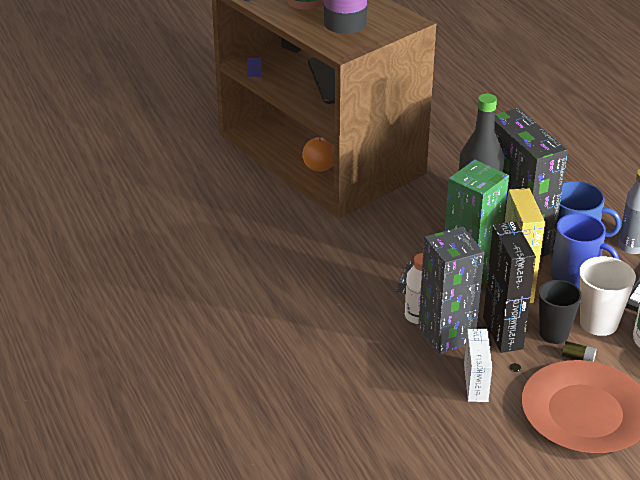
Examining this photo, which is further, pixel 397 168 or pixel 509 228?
pixel 397 168

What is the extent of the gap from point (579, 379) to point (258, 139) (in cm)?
85.4

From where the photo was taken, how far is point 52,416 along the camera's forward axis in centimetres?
197.1

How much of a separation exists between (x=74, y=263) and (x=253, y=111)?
0.539 metres

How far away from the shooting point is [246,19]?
8.070ft

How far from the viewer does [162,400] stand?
6.555ft

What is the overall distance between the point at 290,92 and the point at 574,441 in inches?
33.97

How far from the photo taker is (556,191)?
219.5 centimetres

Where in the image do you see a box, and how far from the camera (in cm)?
(450, 288), 200.1 cm

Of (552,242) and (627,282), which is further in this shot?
(552,242)

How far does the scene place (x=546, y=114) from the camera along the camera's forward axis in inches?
104.13

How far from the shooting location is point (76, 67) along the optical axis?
279.0 centimetres

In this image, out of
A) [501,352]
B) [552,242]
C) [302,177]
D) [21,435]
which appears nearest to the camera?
[21,435]

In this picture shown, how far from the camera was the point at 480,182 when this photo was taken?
2.099 metres

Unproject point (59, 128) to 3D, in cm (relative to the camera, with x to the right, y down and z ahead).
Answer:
(-52.8, -22.6, 260.1)

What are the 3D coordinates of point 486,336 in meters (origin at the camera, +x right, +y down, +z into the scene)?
(0.260, 0.151, 2.005)

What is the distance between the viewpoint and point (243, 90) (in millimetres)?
2547

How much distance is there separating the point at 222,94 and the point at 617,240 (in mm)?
807
